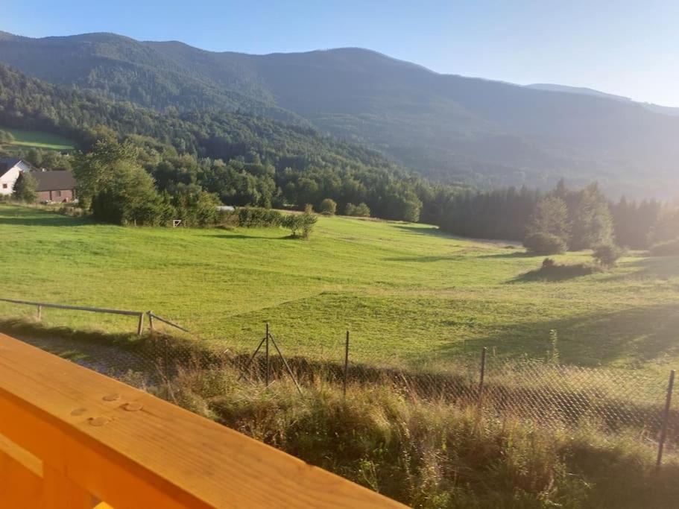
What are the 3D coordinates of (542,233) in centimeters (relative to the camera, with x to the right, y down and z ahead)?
(2240, -231, 5300)

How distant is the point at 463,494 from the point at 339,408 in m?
1.77

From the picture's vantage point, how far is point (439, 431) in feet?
18.3

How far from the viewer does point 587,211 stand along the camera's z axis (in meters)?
64.6

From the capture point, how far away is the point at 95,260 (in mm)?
29719

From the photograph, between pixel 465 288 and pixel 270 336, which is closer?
pixel 270 336

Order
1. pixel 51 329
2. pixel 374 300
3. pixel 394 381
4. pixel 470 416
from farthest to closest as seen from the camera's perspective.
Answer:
pixel 374 300 > pixel 51 329 > pixel 394 381 > pixel 470 416

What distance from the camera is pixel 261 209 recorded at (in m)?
51.6

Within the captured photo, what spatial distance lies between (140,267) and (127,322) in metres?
13.6

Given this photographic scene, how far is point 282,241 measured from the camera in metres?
43.5

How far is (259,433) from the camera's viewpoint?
17.1 feet

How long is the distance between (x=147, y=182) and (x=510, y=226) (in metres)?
56.9

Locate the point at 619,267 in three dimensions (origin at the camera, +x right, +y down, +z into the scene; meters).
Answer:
(19.99, 0.96, 34.31)

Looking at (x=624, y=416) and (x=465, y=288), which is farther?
(x=465, y=288)

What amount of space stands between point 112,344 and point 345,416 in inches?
399

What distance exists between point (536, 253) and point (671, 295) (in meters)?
28.8

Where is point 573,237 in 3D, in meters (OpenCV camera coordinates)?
(30.44, -2.23, 62.41)

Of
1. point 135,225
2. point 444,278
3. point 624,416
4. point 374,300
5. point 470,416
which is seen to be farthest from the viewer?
point 135,225

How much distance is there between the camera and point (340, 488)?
2.82 feet

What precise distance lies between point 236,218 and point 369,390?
44179mm

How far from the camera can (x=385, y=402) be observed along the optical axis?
634 centimetres

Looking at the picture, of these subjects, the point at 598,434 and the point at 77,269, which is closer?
the point at 598,434

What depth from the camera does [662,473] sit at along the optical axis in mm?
5621
